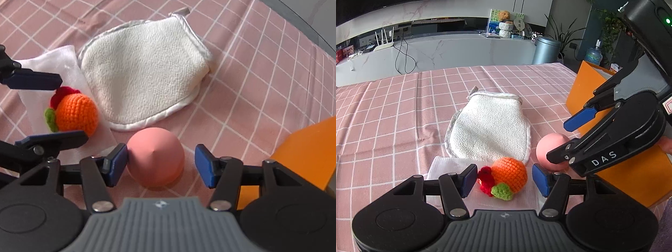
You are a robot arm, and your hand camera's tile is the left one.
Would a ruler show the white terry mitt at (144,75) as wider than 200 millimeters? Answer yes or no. no
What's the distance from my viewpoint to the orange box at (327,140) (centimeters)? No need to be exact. 13 centimeters
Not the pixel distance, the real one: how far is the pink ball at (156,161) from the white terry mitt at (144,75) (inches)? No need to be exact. 4 inches
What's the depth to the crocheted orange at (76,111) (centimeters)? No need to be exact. 16 centimeters
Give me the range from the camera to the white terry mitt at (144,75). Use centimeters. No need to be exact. 22 centimeters
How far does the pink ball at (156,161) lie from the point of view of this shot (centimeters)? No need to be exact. 14 centimeters
